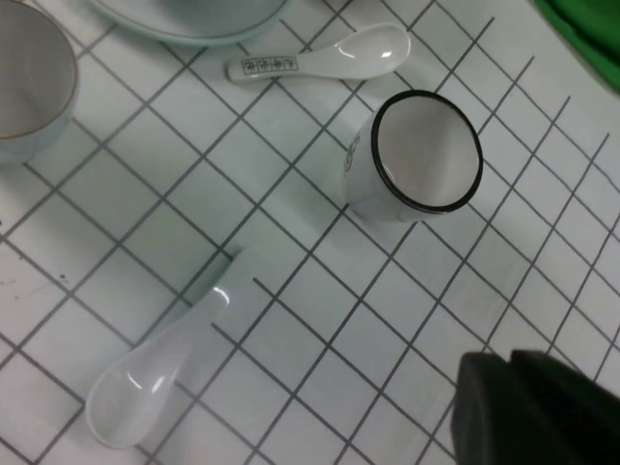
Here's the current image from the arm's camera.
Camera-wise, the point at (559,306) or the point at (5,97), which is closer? point at (5,97)
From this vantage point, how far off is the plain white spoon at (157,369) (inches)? 13.3
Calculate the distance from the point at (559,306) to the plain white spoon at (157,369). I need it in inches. 12.6
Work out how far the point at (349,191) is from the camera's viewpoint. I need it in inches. 15.5
